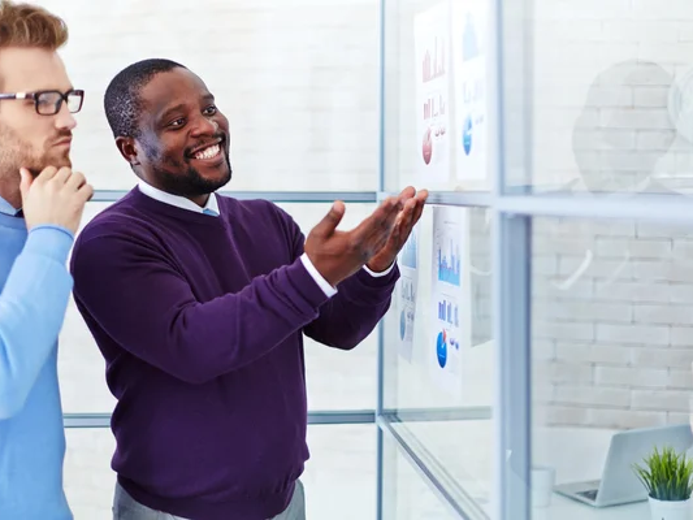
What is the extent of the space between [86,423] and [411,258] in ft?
3.58

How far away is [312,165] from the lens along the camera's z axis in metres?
2.60

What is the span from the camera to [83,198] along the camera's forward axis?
4.57ft

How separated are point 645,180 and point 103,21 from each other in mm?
1954

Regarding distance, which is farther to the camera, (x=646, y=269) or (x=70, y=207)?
(x=70, y=207)

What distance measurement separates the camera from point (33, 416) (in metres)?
1.39

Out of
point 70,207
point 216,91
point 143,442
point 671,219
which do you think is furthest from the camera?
point 216,91

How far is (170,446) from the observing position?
164cm

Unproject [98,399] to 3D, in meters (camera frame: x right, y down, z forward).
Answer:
(-0.69, 0.39, 2.62)

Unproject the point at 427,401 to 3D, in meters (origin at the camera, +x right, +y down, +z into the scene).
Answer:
(0.18, 0.31, 2.06)

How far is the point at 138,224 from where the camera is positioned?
1634 millimetres

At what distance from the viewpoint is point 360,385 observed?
8.71 ft

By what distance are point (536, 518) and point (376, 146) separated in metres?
1.40

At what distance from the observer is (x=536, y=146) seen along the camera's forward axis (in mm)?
1339

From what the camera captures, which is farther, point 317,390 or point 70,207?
point 317,390

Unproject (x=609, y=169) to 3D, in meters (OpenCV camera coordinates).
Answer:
(0.31, -0.11, 1.10)

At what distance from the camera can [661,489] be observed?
1059 mm

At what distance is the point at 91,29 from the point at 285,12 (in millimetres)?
536

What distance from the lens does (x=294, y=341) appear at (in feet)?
5.97

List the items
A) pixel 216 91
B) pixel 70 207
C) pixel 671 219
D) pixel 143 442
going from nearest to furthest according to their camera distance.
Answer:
pixel 671 219
pixel 70 207
pixel 143 442
pixel 216 91

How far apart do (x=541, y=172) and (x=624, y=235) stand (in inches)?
10.5

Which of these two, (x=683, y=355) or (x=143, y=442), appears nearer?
(x=683, y=355)

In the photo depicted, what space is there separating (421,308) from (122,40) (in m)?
1.18
